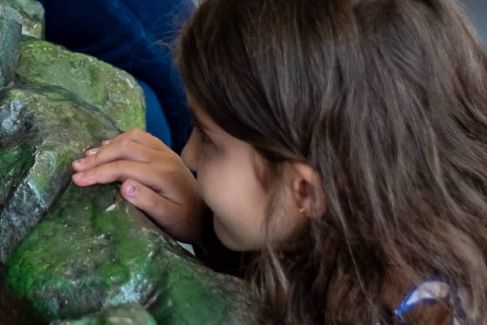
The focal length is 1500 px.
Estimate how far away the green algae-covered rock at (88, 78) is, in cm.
116.6
